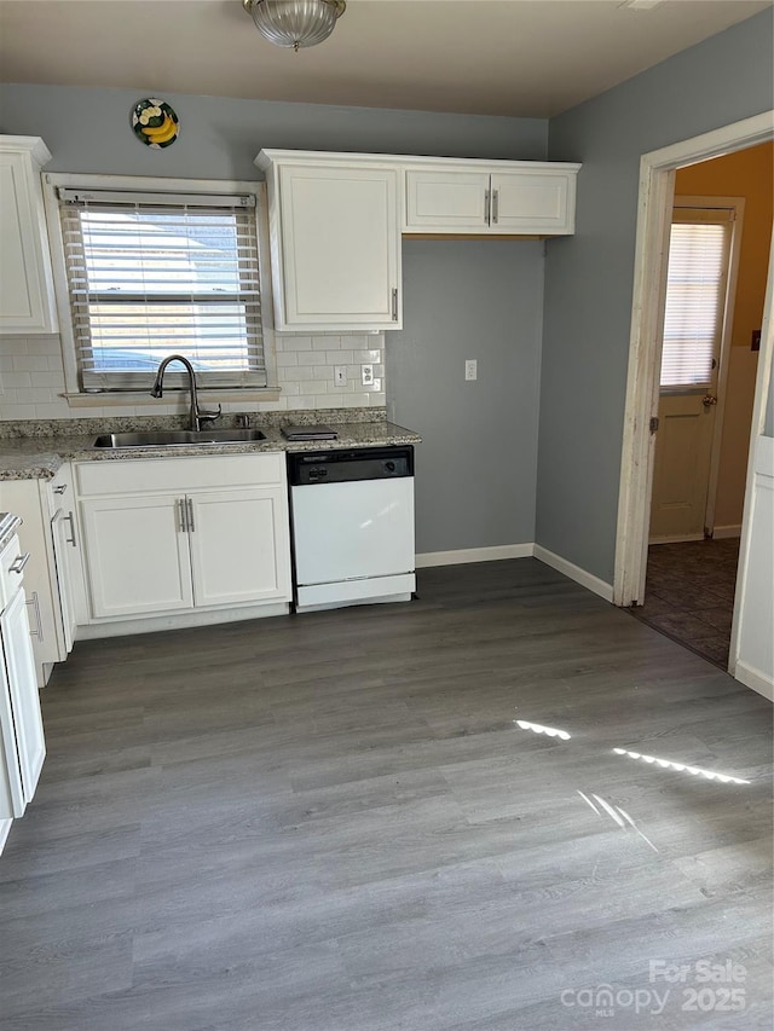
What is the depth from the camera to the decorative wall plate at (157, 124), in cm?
363.1
